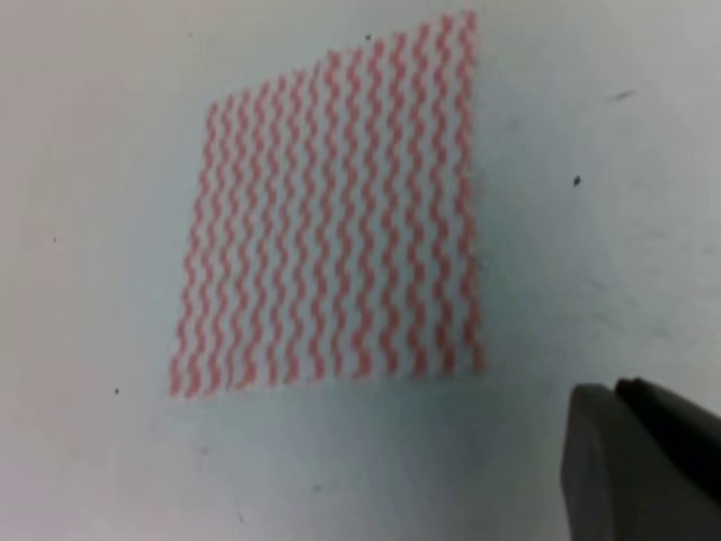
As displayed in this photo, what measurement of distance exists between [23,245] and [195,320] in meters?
0.201

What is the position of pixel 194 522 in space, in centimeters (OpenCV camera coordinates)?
(-7.9, 11.7, 35.1)

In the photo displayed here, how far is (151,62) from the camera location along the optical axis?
500 mm

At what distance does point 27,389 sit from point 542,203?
347mm

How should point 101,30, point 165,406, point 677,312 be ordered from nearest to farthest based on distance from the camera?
point 677,312
point 165,406
point 101,30

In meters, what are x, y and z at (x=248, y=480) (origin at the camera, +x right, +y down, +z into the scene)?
(-0.050, 0.093, 0.340)

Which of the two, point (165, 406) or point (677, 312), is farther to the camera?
point (165, 406)

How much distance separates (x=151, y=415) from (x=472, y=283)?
0.198 m

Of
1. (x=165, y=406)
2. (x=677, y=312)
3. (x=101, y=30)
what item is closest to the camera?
(x=677, y=312)

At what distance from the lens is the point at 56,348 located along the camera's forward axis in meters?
0.452

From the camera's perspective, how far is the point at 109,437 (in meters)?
0.402

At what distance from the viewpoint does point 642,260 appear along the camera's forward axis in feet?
0.912

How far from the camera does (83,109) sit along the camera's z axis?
524 mm

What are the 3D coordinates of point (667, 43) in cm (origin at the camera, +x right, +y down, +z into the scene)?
(14.0, -10.9, 30.3)

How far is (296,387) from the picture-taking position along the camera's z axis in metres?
0.340

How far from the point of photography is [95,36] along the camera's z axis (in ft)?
1.784

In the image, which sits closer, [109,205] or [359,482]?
[359,482]

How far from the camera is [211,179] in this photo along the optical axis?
42.1 cm

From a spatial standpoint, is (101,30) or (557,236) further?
(101,30)

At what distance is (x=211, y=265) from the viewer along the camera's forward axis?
399mm

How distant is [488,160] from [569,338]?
0.325 feet

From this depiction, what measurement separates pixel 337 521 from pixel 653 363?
0.490 ft

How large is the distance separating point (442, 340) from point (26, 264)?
340 millimetres
